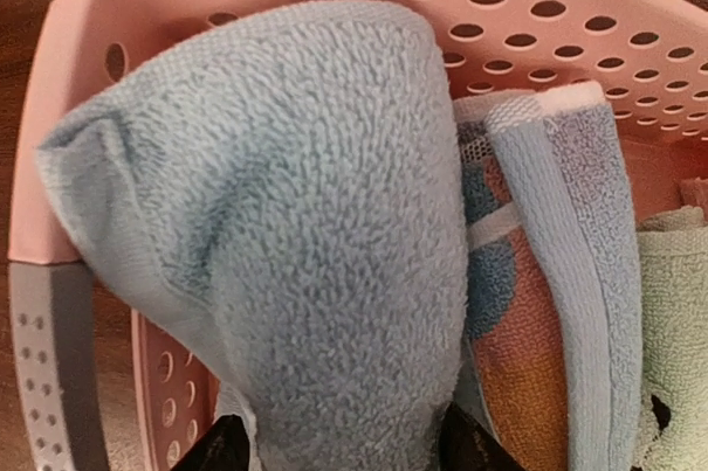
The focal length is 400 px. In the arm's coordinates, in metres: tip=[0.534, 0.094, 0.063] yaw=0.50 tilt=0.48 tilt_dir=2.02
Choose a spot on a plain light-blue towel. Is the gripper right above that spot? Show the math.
Plain light-blue towel: pixel (556, 144)
Where the gripper would land: (345, 436)
Error right in the picture ≈ 0.046 m
Error up in the picture ≈ 0.070 m
Picture right, in the arm's axes = (cos(yaw), sin(yaw)) = (cos(0.50), sin(0.50)) = (0.878, 0.479)
Picture up, in the arm's axes = (-sin(yaw), cos(yaw)) = (-0.479, 0.878)
Move = error right × picture right + error up × picture up = 0.046 × (0.878, 0.479) + 0.070 × (-0.479, 0.878) = (0.007, 0.083) m
New position = tip + move = (0.534, 0.094) + (0.007, 0.083) = (0.541, 0.177) m
Length of the move = √(0.007² + 0.083²) = 0.083 m
Lined up (within 0.02 m)? 0.083 ≥ 0.02, so no
